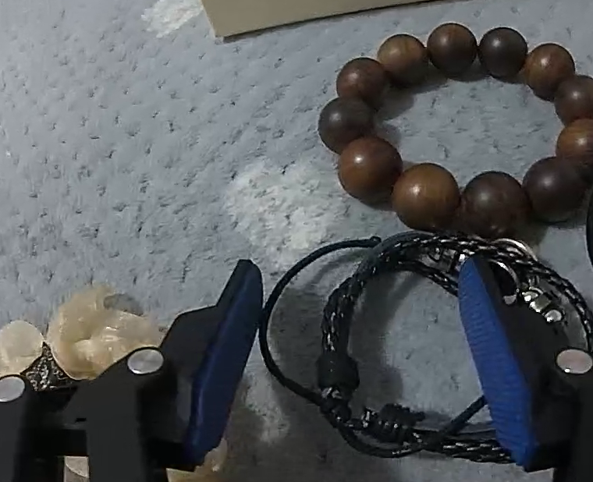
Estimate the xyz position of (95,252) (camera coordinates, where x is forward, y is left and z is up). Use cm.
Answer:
(16.0, 7.1, -0.6)

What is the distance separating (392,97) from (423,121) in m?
0.017

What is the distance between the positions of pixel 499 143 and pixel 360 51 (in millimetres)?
72

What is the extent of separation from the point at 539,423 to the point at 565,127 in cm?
11.8

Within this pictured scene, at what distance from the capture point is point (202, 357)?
8.3 cm

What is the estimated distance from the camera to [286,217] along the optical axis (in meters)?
0.152

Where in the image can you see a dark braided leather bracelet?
(399, 302)

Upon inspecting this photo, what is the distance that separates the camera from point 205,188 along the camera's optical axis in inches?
6.50

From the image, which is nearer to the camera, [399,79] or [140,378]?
[140,378]

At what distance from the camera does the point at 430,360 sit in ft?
0.391

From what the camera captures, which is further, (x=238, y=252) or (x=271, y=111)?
(x=271, y=111)

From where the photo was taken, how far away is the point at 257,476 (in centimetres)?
11.4

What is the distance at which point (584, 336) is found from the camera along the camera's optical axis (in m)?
0.108

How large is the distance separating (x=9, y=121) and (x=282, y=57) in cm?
14.7

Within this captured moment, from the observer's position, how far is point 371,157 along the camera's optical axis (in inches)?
5.39

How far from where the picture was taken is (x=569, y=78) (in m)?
0.137

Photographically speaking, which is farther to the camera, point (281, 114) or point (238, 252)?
point (281, 114)

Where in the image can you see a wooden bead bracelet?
(360,157)

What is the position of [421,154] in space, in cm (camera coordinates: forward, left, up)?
(15.2, -4.1, 2.8)

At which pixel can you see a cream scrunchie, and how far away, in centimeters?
(95, 324), 12.5 centimeters
